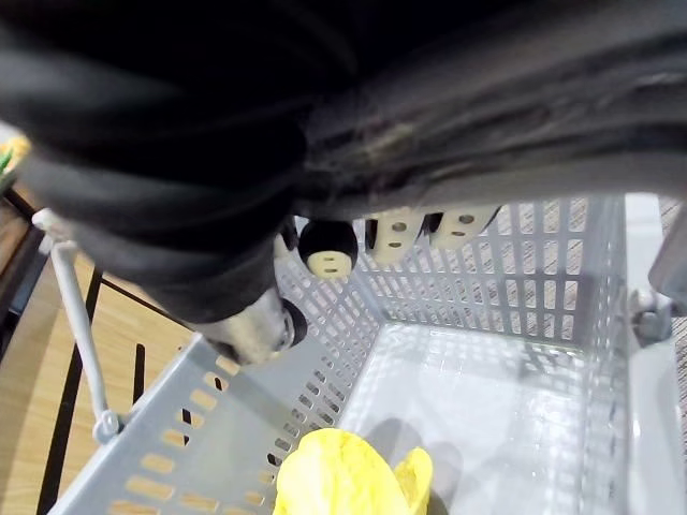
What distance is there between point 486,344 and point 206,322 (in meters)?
0.315

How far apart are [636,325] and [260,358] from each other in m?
0.129

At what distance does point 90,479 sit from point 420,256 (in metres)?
0.269

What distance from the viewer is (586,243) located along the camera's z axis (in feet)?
0.691

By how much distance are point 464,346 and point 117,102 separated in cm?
35.3

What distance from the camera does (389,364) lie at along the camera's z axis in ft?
1.196

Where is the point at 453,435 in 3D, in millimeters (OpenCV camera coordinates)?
(107, 149, 292)

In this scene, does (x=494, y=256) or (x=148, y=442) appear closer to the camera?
(x=148, y=442)

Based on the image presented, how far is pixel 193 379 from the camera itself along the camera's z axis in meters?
0.200

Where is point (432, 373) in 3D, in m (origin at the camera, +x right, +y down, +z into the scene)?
(0.101, 0.108, 0.336)

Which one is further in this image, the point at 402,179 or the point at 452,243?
the point at 452,243

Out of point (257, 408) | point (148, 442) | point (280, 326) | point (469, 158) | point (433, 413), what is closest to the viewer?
point (469, 158)

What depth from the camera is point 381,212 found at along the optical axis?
0.256 feet

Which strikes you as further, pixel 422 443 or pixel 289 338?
pixel 422 443

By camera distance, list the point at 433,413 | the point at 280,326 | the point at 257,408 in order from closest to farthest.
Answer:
1. the point at 280,326
2. the point at 257,408
3. the point at 433,413

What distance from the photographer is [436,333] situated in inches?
14.31

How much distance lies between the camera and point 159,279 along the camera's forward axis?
6.3 cm

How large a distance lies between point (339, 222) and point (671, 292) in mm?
95

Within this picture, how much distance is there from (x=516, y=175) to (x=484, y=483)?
288mm

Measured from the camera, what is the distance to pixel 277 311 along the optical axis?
93mm

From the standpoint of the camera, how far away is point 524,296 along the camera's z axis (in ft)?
0.914

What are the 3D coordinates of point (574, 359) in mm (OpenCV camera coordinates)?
(210, 78, 282)

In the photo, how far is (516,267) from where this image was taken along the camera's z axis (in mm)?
258
